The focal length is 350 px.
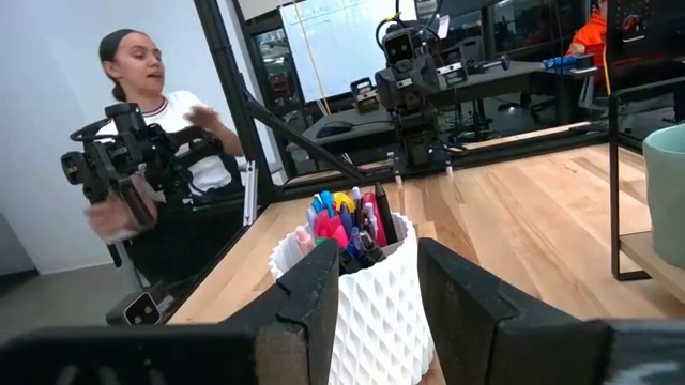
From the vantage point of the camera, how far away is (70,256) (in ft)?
8.671

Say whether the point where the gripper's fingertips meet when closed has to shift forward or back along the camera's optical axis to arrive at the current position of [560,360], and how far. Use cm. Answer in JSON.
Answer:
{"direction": "back", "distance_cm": 6.3}

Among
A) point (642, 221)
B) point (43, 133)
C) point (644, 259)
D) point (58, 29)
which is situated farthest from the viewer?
point (43, 133)

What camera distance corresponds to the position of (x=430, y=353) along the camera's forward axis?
29.2cm

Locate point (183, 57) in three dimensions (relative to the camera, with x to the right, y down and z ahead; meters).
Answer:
(-1.050, -0.862, 2.186)

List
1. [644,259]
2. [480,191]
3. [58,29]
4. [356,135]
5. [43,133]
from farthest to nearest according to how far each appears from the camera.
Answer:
1. [43,133]
2. [58,29]
3. [356,135]
4. [480,191]
5. [644,259]

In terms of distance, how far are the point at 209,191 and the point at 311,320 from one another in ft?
3.162

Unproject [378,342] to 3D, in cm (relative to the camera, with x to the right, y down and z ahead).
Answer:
(2.1, 10.7, 24.8)

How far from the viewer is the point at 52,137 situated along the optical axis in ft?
7.623

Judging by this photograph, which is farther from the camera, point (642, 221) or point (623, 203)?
point (623, 203)

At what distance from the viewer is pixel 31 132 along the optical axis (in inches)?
90.28

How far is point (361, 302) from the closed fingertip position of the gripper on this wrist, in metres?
0.137

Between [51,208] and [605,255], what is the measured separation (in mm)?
3240

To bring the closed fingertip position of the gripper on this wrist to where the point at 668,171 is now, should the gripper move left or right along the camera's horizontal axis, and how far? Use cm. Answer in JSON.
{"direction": "right", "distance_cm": 21.9}

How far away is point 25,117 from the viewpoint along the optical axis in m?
2.254

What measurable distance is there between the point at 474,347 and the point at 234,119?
0.779 m

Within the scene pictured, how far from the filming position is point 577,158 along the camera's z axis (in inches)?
25.14

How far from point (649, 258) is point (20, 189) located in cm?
335.8

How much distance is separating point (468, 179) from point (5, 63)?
288.7 cm

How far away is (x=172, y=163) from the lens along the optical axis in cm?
81.2

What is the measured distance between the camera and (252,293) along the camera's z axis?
18.44 inches

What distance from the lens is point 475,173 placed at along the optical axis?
0.685 metres

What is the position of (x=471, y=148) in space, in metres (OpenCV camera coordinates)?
(0.283, -0.104, 0.804)

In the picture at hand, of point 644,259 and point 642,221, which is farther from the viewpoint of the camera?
point 642,221

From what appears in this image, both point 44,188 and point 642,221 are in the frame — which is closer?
point 642,221

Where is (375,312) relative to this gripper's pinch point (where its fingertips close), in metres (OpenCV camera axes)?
(0.007, 0.064, 0.131)

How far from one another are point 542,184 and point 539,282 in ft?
0.881
